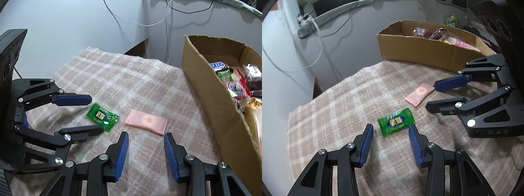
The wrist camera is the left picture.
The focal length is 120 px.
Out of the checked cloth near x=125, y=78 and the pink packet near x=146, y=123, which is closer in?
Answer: The pink packet.
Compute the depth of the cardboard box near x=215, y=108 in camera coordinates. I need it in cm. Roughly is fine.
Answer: Approximately 11 centimetres.
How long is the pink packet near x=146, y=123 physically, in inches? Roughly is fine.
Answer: Looks like 2 inches.
